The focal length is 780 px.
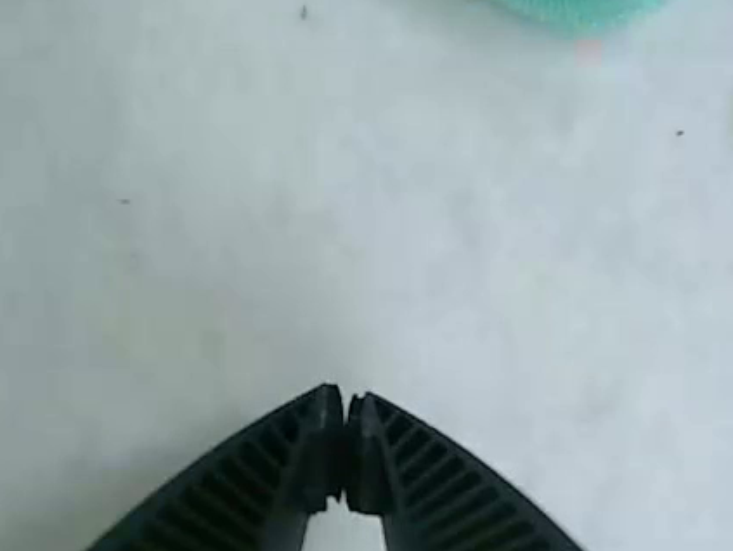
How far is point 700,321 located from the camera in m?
0.167

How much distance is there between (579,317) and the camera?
166 millimetres

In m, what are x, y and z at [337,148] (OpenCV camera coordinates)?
(-0.006, -0.027, 0.169)

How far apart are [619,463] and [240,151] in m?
0.103

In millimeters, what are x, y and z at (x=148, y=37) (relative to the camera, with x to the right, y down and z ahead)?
(-46, -50, 171)

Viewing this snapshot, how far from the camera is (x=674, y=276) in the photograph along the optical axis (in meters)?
0.168

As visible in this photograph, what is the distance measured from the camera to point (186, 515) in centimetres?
10.2

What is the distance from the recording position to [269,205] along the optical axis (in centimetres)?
16.6

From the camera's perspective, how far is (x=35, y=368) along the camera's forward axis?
0.157 m

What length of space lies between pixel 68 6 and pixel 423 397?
11.1cm

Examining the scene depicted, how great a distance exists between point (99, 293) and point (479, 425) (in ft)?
0.269

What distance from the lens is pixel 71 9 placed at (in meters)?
0.171

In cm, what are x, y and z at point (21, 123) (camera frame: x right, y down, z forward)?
(-7.0, -3.1, 16.5)

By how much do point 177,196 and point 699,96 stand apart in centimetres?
11.6

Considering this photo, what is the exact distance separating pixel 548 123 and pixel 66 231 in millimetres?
104

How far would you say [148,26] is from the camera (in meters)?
0.171

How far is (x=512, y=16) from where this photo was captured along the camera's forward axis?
17.6 cm

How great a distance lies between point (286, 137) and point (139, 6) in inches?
1.65
